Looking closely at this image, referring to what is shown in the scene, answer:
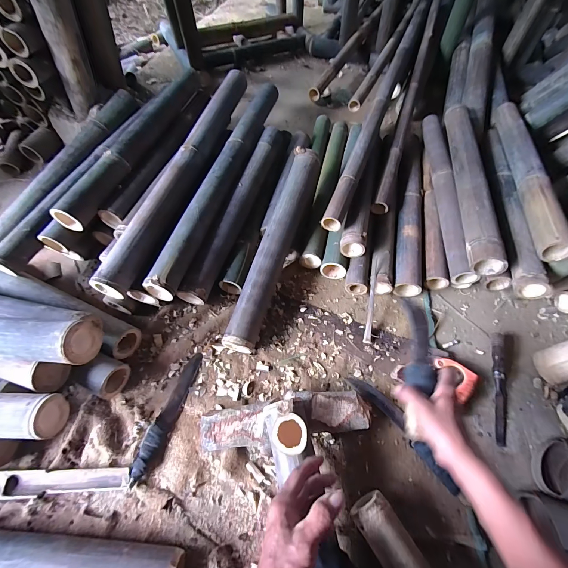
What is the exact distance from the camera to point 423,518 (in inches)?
20.46

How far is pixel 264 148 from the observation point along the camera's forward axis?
2.881 feet

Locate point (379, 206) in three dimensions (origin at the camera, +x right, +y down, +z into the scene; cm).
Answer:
(26.9, -21.8, 81.2)

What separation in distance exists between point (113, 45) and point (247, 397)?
1214 millimetres

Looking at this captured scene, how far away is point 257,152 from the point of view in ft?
2.874

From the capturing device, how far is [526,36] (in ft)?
3.740

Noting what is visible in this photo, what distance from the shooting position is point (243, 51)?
1.408m

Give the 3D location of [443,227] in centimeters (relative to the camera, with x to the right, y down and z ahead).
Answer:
(42.1, -14.8, 75.6)

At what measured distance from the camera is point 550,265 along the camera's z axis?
0.637 metres

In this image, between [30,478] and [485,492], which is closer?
[485,492]

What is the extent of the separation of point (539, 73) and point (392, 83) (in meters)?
0.771

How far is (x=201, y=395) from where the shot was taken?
637mm

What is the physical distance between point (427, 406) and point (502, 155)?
0.804 meters

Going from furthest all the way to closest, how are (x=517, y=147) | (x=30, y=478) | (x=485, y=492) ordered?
(x=517, y=147)
(x=30, y=478)
(x=485, y=492)

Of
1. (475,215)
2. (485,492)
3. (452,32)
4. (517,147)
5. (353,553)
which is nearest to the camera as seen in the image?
(485,492)

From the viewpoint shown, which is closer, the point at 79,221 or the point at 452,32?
the point at 79,221

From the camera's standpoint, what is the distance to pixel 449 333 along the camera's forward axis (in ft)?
2.289

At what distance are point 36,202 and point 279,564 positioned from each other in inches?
39.54

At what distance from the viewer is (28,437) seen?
1.539ft

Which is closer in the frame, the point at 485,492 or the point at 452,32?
the point at 485,492

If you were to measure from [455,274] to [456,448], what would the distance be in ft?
1.397

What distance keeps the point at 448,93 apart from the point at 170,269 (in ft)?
4.084

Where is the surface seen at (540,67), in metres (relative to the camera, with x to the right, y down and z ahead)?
(1.100, -0.925, 1.230)
